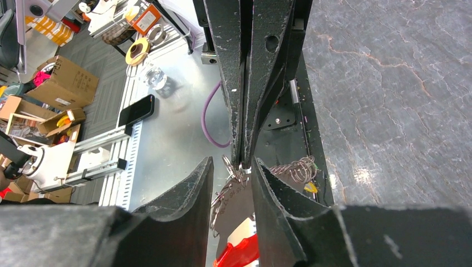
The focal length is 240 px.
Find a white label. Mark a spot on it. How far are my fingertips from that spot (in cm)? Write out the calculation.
Where the fingertips would meet: at (231, 162), depth ~ 14.9 cm
White label: at (146, 20), depth ~ 91.4 cm
Forward = object depth - fingertip depth = 91.4 - 14.9 = 76.5 cm
Right of the fingertips ~ -33.7 cm
Down from the fingertips ~ -45.2 cm
Straight-line distance = sqrt(forward**2 + right**2 + down**2) = sqrt(76.5**2 + (-33.7)**2 + (-45.2)**2) = 95.0 cm
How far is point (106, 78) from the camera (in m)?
2.745
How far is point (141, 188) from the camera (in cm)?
62.3
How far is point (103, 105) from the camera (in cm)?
251.8
